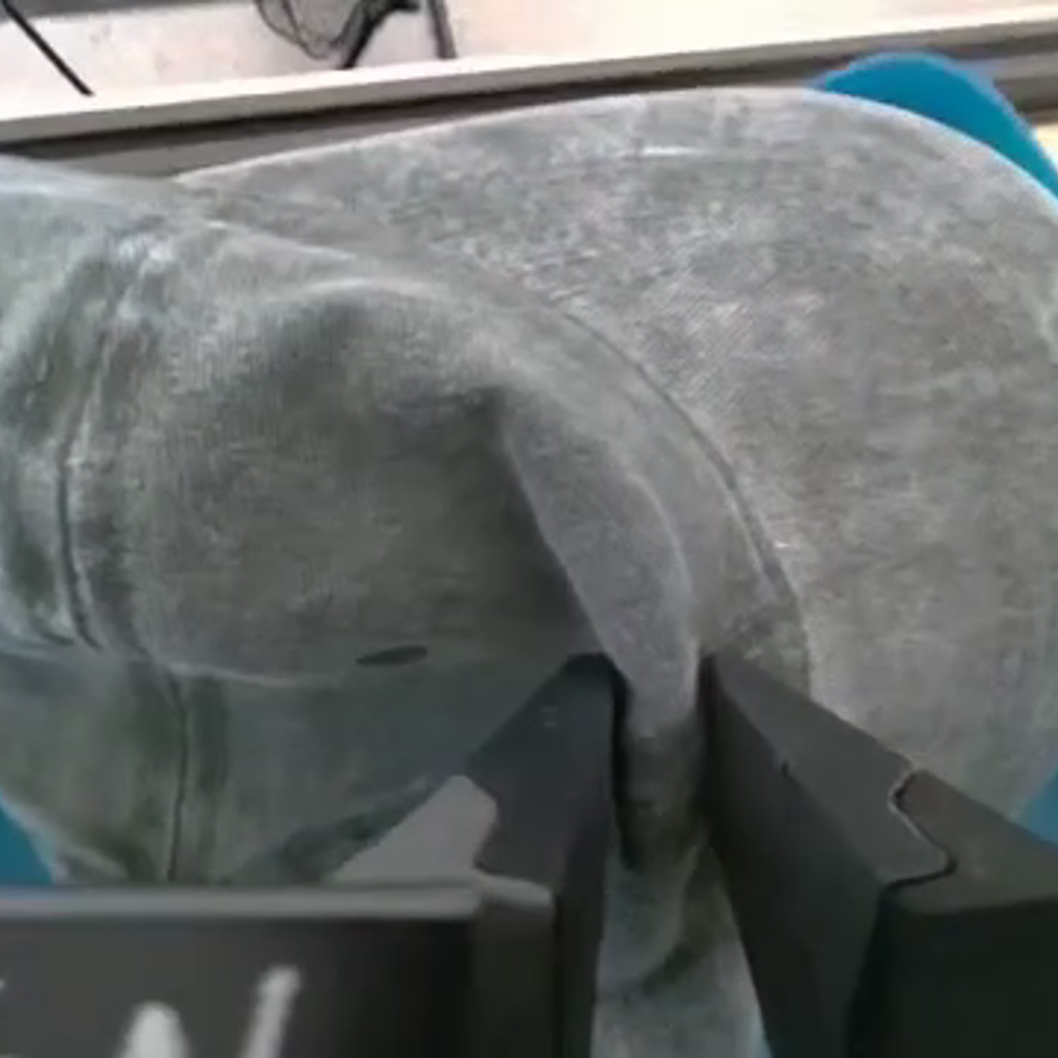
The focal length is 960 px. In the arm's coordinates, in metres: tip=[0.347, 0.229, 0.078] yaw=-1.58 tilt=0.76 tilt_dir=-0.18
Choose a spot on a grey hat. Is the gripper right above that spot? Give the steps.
Grey hat: at (512, 442)
Spot straight below the gripper: (662, 704)
Error right in the picture ≈ -0.019 m
Error up in the picture ≈ 0.020 m
Picture right, in the arm's axes = (cos(yaw), sin(yaw)) = (cos(-1.58), sin(-1.58)) = (-0.009, -1.000)
Picture up, in the arm's axes = (-sin(yaw), cos(yaw)) = (1.000, -0.009)
Move = error right · picture right + error up · picture up = -0.019 · (-0.009, -1.000) + 0.020 · (1.000, -0.009) = (0.020, 0.019) m
Target = tip + move = (0.347, 0.229) + (0.020, 0.019) = (0.367, 0.248) m
Length of the move = √(0.020² + 0.019²) = 0.028 m
Lined up (within 0.02 m)? 0.028 ≥ 0.02, so no
